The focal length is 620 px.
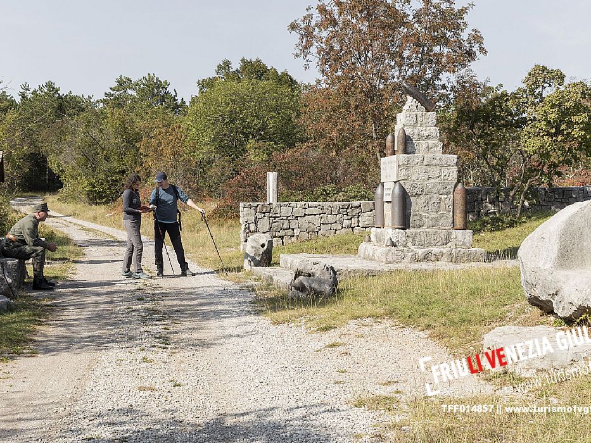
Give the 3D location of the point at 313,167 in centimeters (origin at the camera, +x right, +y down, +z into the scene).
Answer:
(65, -196, 2263)

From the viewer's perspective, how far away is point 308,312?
8.44 meters

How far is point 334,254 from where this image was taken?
14282 millimetres

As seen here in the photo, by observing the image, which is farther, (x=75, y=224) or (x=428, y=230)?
(x=75, y=224)

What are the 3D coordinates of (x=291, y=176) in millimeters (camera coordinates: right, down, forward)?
(-135, -1611, 22523)

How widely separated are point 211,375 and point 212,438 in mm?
1583

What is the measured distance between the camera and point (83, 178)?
37.9 metres

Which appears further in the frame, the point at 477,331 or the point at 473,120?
the point at 473,120

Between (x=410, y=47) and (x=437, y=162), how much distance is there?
7334 millimetres

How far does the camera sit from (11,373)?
5.68 m

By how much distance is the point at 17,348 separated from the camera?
6508 millimetres

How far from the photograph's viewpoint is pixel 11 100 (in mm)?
68062

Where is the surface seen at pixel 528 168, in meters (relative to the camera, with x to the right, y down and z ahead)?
(7.61, -1.73, 20.23)

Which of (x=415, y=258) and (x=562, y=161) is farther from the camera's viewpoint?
(x=562, y=161)

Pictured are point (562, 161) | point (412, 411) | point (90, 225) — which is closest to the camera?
point (412, 411)

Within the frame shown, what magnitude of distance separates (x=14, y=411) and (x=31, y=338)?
8.10ft

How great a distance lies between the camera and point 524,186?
20.3 meters

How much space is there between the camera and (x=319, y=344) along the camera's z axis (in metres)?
6.87

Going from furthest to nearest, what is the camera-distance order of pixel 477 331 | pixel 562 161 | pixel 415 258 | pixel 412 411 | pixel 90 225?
pixel 90 225, pixel 562 161, pixel 415 258, pixel 477 331, pixel 412 411

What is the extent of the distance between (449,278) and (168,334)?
435 cm

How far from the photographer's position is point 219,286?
1077cm

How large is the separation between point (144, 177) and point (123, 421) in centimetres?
3148

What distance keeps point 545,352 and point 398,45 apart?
15.2m
